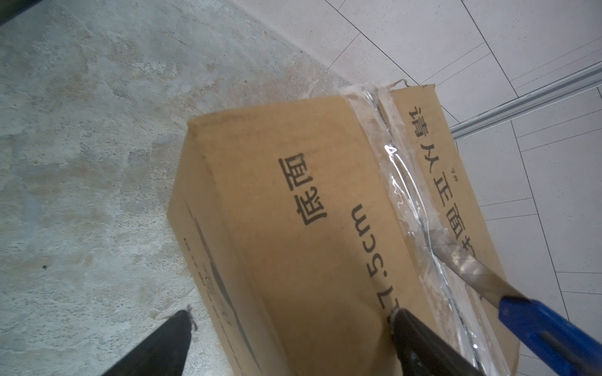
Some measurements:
Lateral offset, tool tip to the blue utility knife?
0.109 metres right
Relative to the gripper, where exactly is the blade at (481, 278): left/right, above/below, ahead/behind?
0.103 metres right, 0.002 metres up and 0.020 metres forward
Quick one: depth of the box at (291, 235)?
0.073 metres
how much do we shift the wrist sideways to center the fingers on the box
0.001 metres right
